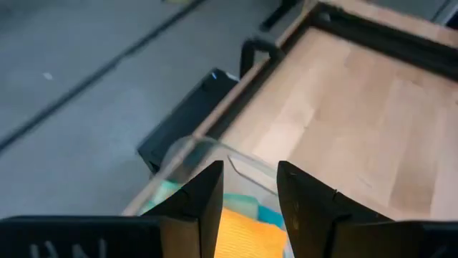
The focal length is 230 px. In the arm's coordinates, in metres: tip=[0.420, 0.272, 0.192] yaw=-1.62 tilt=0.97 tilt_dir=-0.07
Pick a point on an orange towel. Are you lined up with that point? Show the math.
Orange towel: pixel (243, 233)
Where the gripper would land if lowered vertically: (241, 223)
Offset right in the image ≈ 0.001 m
Offset up in the image ≈ -0.007 m
Image right, in the arm's axes = (cos(yaw), sin(yaw)) = (cos(-1.62), sin(-1.62)) = (-0.049, -0.999)
Image up, in the arm's axes = (-sin(yaw), cos(yaw)) = (0.999, -0.049)
Move = offset right * image right + offset up * image up = 0.001 * (-0.049, -0.999) + (-0.007) * (0.999, -0.049) = (-0.007, -0.001) m
Target = tip + move = (0.420, 0.272) + (-0.007, -0.001) = (0.413, 0.271) m
Distance to move = sqrt((-0.007)^2 + (-0.001)^2) = 0.007 m
Lined up (within 0.02 m)? 0.007 < 0.02, so yes
